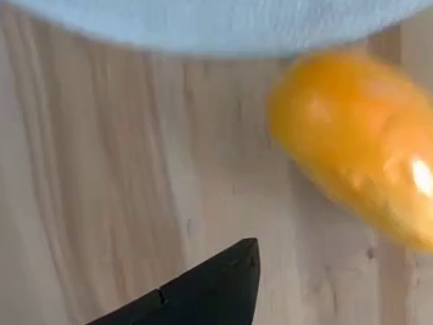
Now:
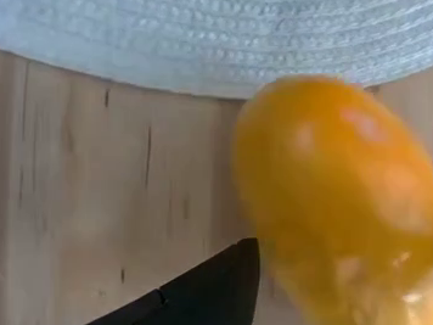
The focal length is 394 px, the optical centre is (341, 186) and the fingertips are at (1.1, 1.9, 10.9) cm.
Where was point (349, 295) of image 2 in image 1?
[367, 194]
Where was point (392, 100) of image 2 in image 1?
[410, 35]
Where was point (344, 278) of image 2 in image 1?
[360, 186]
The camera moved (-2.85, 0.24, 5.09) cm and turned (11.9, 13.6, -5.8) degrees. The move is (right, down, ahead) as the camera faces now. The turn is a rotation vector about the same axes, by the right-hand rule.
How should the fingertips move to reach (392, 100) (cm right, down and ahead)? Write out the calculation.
Same point in image 1: (410, 35)
Lens distortion: small
Without the rotation = (410, 35) rotated by (-11.9, -13.6, 5.8) degrees = (324, 127)
Disparity in x = 324 - 392 = -68 px
Pixels from centre = 324 - 341 = -17 px
Depth = (focal length · move right - pixels from centre · move ahead) / disparity = (394 · (-2.85) - (-17) · 5.09) / (-68) = (-1122.9 - (-86.53)) / (-68) = -1036.37 / (-68) = 15.2 cm
Right of the camera = (x - centre x) · depth / focal length = (392 - 341) · 15.2 / 394 = 2.0 cm
Down from the camera = (y - centre y) · depth / focal length = (100 - 186) · 15.2 / 394 = -3.3 cm
From the fingertips = (right, down, depth) - fingertips = (2.0, -3.3, 15.2) - (1.1, 1.9, 10.9) = (0.9, -5.2, 4.3) cm
Would the fingertips close on that exact spot? no
